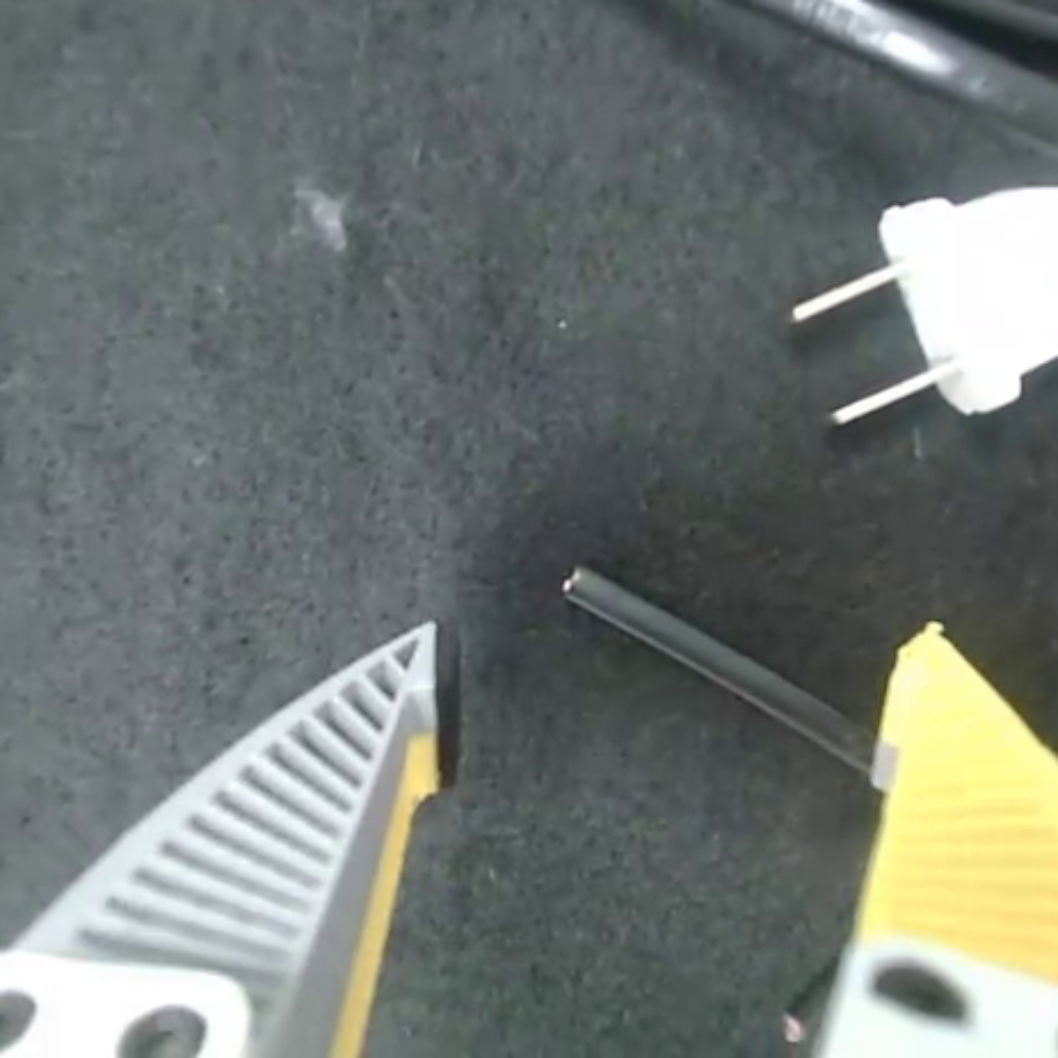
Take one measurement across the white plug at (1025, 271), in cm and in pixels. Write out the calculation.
Physical span ≈ 1.9 cm
Endpoints: (1016, 191), (1036, 366)
Span in the image = √((1036 - 1016)² + (366 - 191)²) = 176 px
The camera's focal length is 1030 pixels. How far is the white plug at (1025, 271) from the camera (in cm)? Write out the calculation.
Distance from the camera = focal length × physical span / span in the image = 1030 × 1.9 / 176 = 11.1 cm
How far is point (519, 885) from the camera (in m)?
0.140
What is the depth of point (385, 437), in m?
0.128
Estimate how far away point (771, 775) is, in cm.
13.5
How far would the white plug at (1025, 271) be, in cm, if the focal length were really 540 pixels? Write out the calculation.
Distance from the camera = focal length × physical span / span in the image = 540 × 1.9 / 176 = 5.8 cm
